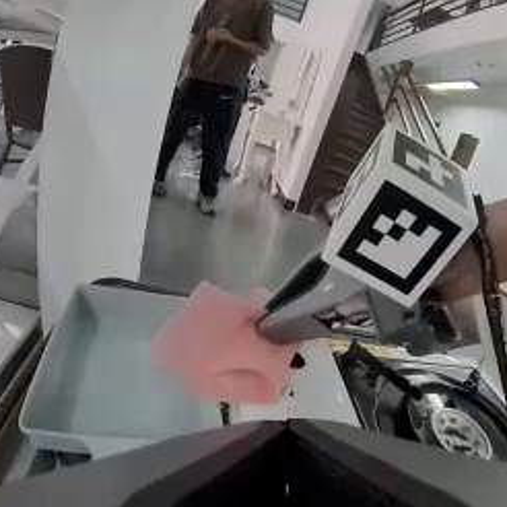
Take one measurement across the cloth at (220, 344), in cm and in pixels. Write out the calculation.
True span ≈ 11.5 cm
Edge pixels: (161, 330), (292, 361)
Span in the image = √((292 − 161)² + (361 − 330)²) = 135 px
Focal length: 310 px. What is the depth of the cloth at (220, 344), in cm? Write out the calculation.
Distance = focal length × true span ÷ span in the image = 310 × 11.5 ÷ 135 = 26.4 cm
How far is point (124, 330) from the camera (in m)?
0.342
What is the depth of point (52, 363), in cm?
23.4
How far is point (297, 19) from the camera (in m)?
4.568
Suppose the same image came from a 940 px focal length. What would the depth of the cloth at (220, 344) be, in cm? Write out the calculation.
Distance = focal length × true span ÷ span in the image = 940 × 11.5 ÷ 135 = 80.1 cm
